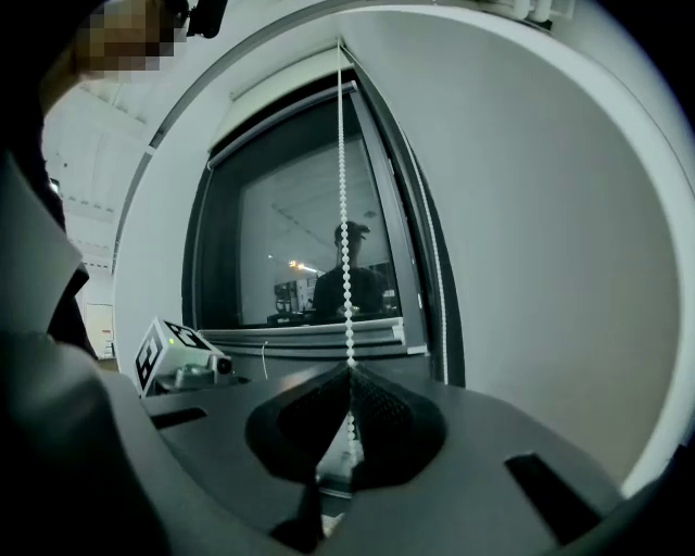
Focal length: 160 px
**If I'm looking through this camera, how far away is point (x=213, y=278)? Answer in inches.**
Approximately 18.0 in

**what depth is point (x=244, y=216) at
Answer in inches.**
Approximately 17.3 in

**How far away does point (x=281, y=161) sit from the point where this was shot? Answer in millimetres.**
Approximately 422 mm

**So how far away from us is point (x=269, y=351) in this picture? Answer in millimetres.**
Approximately 341 mm

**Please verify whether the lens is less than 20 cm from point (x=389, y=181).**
No

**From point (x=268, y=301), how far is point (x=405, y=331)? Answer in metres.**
Approximately 0.317 m

